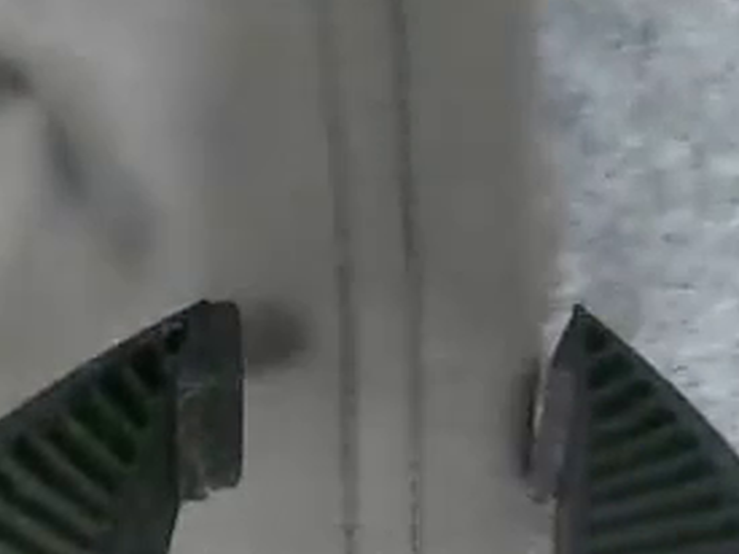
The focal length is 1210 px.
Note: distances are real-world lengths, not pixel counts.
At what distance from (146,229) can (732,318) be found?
6.5 cm

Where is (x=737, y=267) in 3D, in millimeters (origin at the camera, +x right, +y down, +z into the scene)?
(40, -1, 133)

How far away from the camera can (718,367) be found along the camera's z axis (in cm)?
13.9

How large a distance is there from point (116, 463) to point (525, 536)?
5.2 cm

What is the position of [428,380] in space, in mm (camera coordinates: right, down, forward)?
(6, 11, 130)

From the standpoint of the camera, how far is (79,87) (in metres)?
0.116

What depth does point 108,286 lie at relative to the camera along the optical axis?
0.126m

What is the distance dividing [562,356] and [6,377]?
0.191ft

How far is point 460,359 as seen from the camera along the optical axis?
0.129 m

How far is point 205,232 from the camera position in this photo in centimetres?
12.3

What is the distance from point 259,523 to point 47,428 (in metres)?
0.037

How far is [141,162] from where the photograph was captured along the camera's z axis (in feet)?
0.391

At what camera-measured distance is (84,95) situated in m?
0.116

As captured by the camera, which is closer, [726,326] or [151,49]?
[151,49]

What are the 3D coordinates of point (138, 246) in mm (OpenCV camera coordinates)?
(-24, -3, 124)

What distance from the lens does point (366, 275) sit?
0.125m

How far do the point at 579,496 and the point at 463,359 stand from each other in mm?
29

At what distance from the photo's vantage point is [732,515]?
9.8 cm

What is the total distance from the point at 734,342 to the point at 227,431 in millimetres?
57
